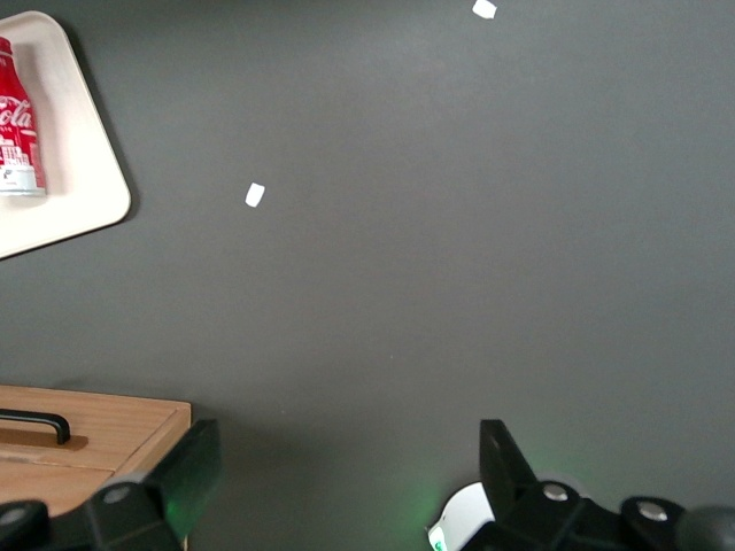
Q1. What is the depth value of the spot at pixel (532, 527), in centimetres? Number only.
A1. 8.4

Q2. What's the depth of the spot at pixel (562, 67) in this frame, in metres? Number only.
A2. 0.563

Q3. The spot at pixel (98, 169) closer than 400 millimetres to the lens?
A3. no

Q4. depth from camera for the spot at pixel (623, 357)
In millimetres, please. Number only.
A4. 635

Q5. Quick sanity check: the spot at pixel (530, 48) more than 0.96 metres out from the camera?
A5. no

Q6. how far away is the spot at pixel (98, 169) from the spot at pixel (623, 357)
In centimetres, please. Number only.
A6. 77.1

